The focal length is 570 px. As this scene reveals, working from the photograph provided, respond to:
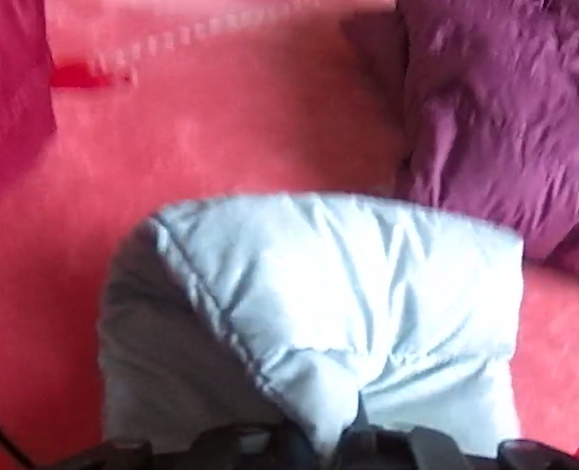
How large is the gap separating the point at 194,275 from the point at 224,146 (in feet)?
0.53

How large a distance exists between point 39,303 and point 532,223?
0.20 metres

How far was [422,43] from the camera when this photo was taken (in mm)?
282

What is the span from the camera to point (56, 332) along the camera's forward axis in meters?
0.18

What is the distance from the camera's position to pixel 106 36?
35.6cm

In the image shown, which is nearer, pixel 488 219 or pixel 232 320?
pixel 232 320

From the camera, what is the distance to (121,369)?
14.0cm

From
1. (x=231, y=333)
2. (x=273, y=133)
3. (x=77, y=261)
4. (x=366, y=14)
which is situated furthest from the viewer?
(x=366, y=14)

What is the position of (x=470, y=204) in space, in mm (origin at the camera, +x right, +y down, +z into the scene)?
(74, -13, 225)

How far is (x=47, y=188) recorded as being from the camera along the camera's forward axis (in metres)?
0.23

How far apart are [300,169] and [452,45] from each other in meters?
0.10

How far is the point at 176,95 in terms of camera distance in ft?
1.01

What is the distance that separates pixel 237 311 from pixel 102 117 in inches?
7.74

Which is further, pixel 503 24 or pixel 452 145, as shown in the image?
pixel 503 24

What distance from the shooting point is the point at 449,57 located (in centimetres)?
26.3

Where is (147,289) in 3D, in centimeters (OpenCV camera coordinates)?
(-3.5, 1.3, 13.6)

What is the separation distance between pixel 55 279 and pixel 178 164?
0.280 feet

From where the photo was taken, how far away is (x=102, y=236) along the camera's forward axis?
218 millimetres

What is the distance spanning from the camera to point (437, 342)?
14.2 cm

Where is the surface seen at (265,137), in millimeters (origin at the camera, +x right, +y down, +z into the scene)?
(-13, -50, 288)

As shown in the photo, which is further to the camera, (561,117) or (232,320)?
(561,117)

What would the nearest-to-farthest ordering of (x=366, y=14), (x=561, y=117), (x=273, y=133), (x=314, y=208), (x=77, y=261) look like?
(x=314, y=208) < (x=77, y=261) < (x=561, y=117) < (x=273, y=133) < (x=366, y=14)
